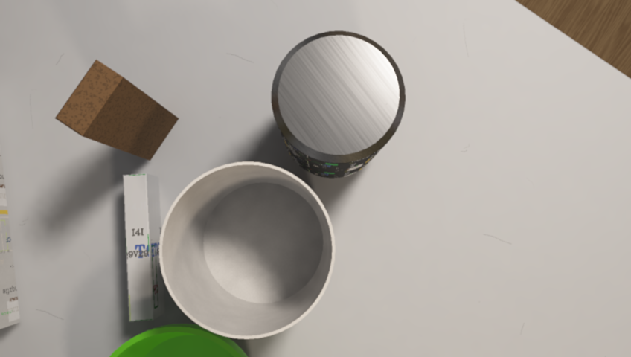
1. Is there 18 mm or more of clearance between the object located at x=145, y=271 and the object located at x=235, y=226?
yes
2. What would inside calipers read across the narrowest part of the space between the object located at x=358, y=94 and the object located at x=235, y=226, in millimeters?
12 mm
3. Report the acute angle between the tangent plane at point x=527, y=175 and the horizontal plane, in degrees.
0 deg
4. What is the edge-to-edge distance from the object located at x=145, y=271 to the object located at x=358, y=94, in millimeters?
97 mm
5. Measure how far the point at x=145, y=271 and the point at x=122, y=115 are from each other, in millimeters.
112 mm
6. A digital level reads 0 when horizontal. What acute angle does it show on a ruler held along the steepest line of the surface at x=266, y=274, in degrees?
0 deg
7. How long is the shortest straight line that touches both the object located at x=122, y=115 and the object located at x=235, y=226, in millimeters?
55 mm
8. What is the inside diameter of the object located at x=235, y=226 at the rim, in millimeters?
95 mm
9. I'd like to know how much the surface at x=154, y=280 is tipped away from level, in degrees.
89 deg
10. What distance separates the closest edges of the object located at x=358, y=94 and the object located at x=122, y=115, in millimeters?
78 mm
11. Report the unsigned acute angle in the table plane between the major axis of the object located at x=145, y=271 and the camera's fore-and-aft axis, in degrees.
4 deg
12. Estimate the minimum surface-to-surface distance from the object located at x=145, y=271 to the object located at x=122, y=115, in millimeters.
13 mm
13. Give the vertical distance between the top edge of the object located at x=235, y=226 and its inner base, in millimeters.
90 mm
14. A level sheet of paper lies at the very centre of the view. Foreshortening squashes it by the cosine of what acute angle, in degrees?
5 deg
